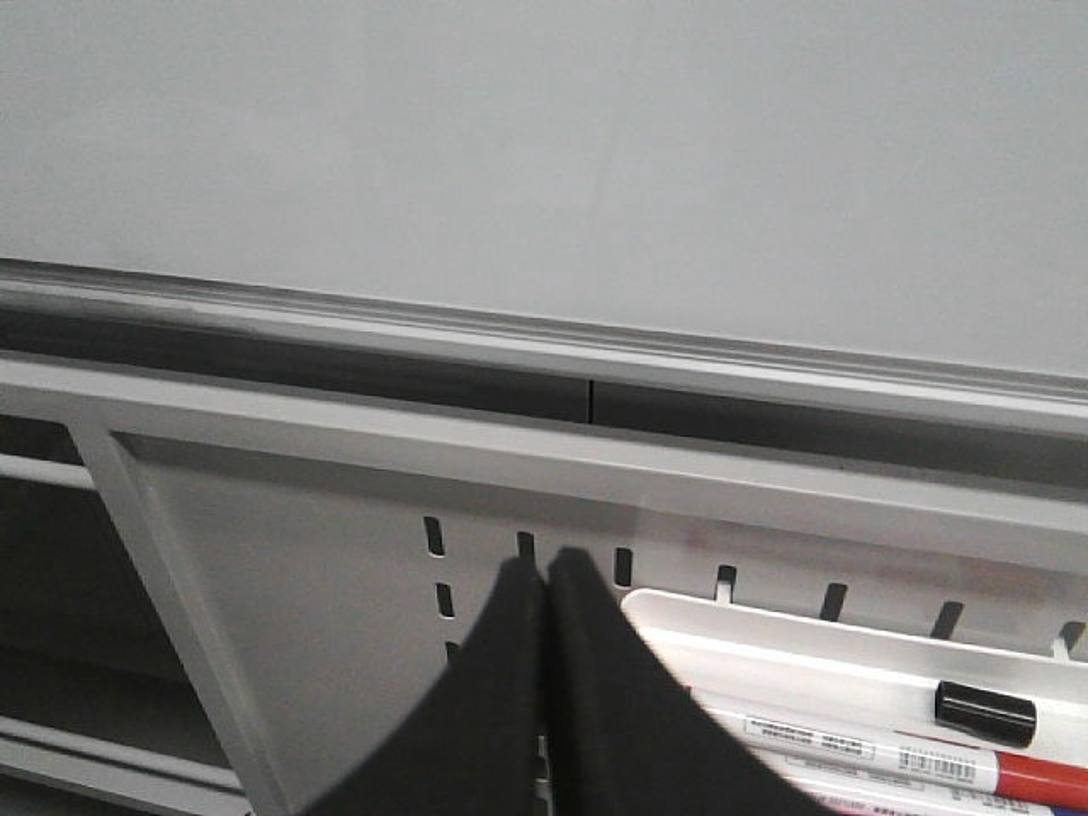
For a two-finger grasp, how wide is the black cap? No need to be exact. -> 19 mm
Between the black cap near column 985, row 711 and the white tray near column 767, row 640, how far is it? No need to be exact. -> 81 mm
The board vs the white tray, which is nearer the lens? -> the board
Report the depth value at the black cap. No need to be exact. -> 316 mm
